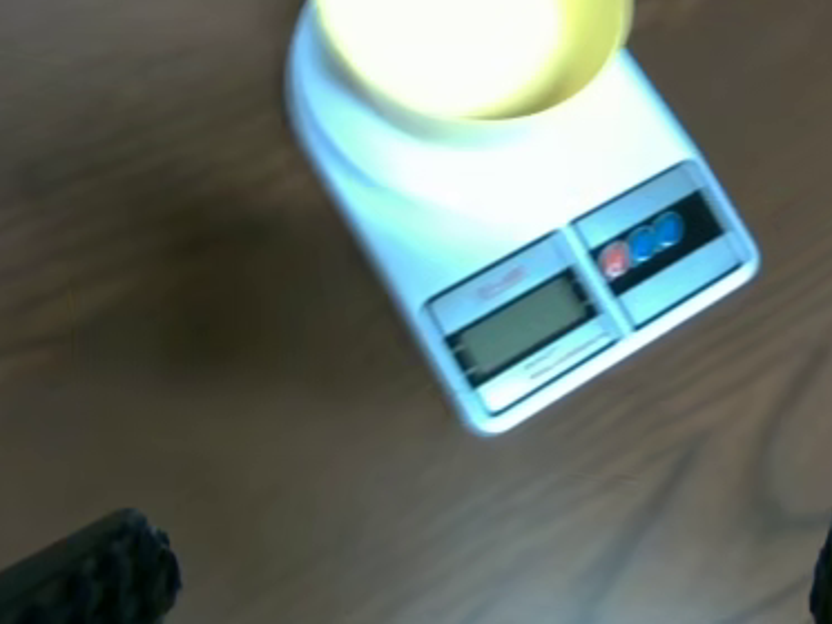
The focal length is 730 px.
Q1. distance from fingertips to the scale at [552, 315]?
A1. about 8.4 in

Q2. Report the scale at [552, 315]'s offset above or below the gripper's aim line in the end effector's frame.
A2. down: 2.6 in

